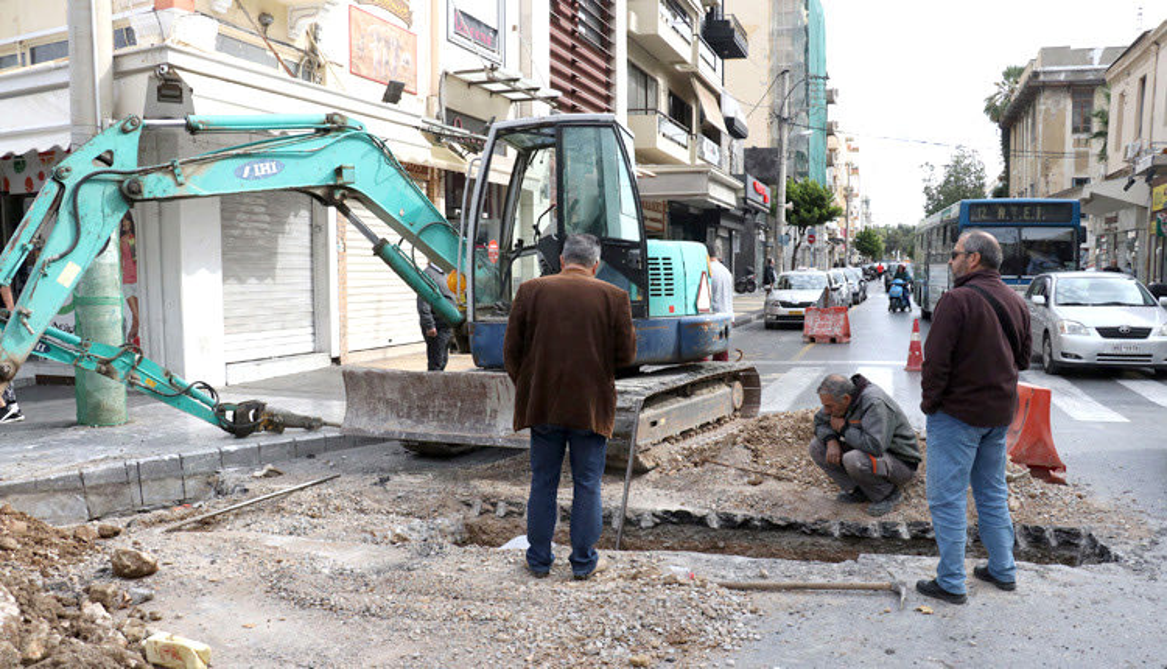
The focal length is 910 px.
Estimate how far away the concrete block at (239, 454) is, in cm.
778.1
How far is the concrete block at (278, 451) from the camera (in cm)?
806.2
